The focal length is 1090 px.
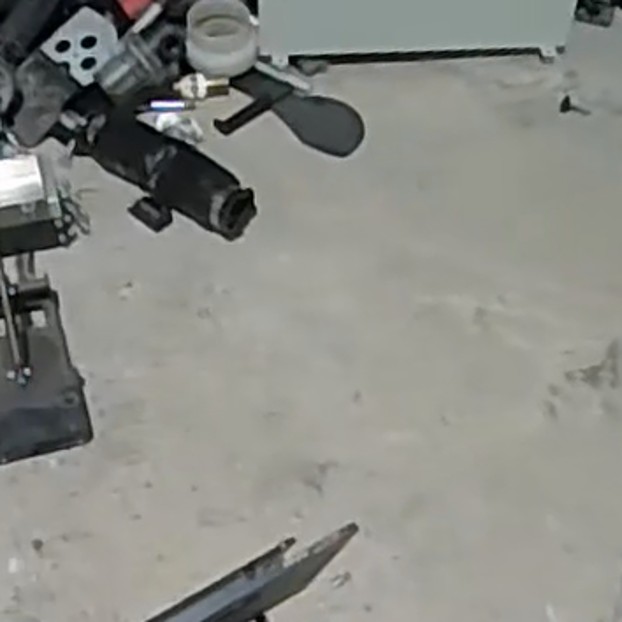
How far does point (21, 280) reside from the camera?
1.219m

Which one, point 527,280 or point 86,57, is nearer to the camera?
point 527,280

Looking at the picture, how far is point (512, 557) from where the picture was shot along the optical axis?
1038mm

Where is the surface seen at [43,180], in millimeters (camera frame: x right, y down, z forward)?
(-306, -149, 1247)

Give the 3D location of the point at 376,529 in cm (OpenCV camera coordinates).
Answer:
(6.5, 21.6, 106.4)

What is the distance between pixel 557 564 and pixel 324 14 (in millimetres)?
791

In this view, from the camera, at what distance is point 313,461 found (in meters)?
1.118

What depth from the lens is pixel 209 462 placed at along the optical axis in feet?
3.687

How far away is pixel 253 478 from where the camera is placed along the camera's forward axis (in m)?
1.109

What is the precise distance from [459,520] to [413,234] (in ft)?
1.269

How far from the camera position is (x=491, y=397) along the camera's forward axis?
1.158 metres

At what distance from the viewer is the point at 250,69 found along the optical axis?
147.8 centimetres

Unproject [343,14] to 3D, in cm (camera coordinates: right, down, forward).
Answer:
(4.3, -39.0, 145.5)

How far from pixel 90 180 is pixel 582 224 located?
2.002 feet

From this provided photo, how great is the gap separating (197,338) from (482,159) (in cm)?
44.4

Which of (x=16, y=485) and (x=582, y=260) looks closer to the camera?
(x=16, y=485)

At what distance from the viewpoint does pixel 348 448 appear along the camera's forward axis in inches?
44.34

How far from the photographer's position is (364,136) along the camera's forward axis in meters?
1.406

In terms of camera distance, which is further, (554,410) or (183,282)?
(183,282)

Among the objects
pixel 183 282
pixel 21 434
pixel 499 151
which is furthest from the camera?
pixel 499 151

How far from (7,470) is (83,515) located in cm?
9.5

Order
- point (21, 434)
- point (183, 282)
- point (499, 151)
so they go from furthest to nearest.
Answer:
1. point (499, 151)
2. point (183, 282)
3. point (21, 434)

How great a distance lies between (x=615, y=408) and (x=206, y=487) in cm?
43.6
